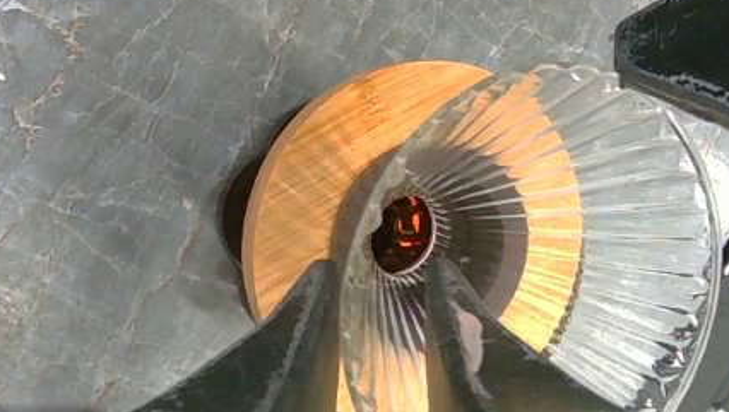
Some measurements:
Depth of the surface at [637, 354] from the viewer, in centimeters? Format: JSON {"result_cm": 19.4}
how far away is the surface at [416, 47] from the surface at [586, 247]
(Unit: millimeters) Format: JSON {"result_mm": 126}
